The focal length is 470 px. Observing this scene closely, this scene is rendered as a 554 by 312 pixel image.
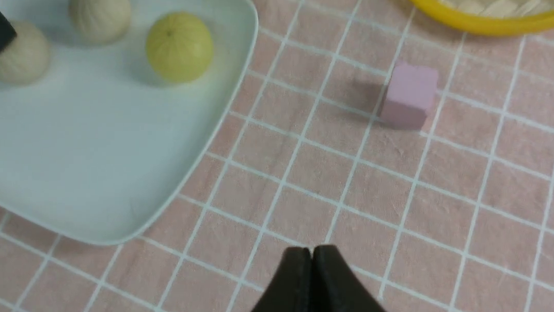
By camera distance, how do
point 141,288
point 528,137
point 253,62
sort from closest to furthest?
point 141,288
point 528,137
point 253,62

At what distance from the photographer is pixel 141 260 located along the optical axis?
0.36 m

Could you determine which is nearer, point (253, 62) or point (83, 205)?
point (83, 205)

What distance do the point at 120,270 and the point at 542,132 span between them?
349 millimetres

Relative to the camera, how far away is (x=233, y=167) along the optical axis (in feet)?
1.25

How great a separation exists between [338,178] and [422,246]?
81 mm

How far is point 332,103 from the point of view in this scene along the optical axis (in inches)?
15.63

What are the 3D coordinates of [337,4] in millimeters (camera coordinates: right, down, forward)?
(56, -139, 431)

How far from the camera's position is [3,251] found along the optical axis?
0.37 metres

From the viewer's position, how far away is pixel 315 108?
39.6 cm

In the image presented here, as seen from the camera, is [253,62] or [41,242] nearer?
[41,242]

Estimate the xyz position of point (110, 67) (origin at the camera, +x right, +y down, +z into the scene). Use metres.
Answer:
(-0.145, -0.077, 0.415)

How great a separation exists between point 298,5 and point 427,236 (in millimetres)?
235

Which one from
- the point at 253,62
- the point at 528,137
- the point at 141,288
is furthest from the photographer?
the point at 253,62

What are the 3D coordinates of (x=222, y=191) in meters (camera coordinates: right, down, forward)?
(-0.043, 0.029, 0.375)

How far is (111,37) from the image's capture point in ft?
1.34

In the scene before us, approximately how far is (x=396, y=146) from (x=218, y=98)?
0.502 feet

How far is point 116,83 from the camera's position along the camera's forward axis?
40.9 cm

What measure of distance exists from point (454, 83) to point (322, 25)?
127 millimetres

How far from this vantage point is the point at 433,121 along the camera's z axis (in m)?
0.38

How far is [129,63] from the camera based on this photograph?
1.361 ft

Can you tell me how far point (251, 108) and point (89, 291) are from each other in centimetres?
19.0
